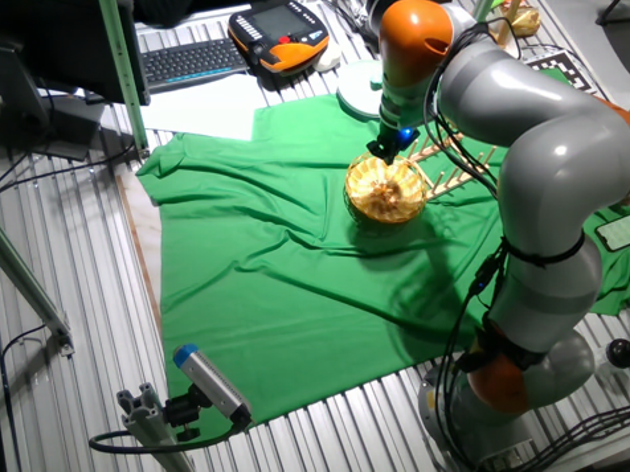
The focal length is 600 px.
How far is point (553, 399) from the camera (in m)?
0.96
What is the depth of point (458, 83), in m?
0.91
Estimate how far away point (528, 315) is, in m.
0.90
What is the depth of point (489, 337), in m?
0.96
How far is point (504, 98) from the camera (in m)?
0.86
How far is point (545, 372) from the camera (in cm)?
93.7
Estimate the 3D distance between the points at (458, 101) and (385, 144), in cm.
39.6
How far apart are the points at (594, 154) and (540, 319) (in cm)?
26.9
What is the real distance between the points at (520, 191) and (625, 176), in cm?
13.0
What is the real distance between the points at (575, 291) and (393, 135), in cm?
53.1
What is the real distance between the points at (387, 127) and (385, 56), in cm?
20.6
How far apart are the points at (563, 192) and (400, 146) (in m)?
0.60
